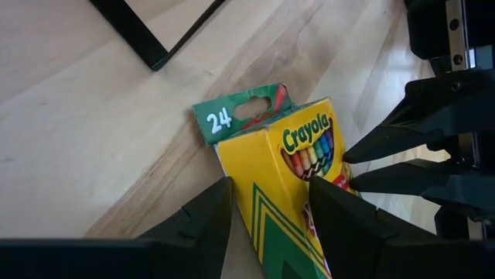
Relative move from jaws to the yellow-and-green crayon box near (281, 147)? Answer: right: 0.002m, up: 0.020m, back: 0.007m
